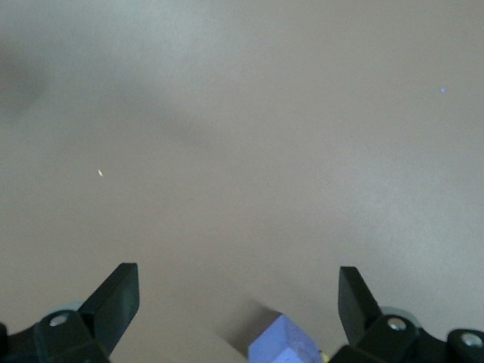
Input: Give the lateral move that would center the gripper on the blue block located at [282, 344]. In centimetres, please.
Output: 3.2 centimetres right
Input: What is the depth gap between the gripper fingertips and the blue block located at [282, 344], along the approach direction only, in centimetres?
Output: ~17.3 centimetres
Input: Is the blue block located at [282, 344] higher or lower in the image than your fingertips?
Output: lower
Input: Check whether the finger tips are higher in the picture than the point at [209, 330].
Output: yes
